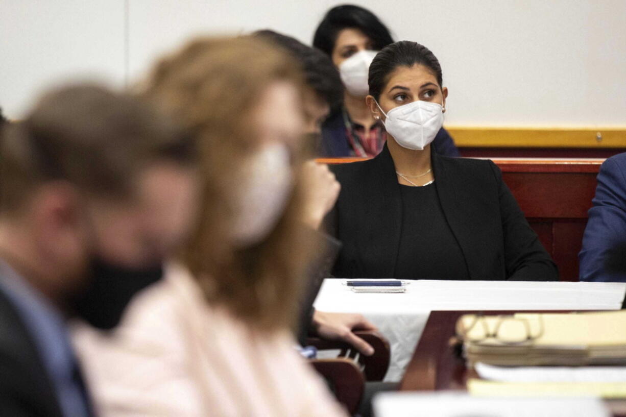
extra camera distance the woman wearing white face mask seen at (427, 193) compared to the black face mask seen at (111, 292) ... 5.8 feet
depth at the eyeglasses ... 6.4 feet
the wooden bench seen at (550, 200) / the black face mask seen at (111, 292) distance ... 8.1 feet
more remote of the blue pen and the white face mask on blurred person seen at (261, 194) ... the blue pen
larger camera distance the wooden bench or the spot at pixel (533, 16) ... the spot at pixel (533, 16)
